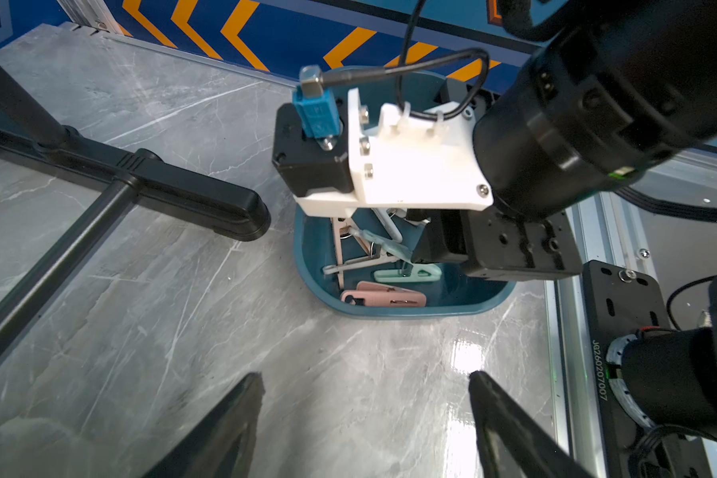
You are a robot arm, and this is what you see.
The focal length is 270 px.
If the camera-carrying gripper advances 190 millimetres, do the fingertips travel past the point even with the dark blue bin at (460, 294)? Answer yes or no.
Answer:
Yes.
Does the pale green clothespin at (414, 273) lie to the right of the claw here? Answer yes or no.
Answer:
Yes.
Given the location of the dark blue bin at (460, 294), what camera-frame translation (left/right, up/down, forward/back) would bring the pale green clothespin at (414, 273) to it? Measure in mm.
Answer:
Right: 39 millimetres, down: 17 millimetres, back: 6 millimetres.
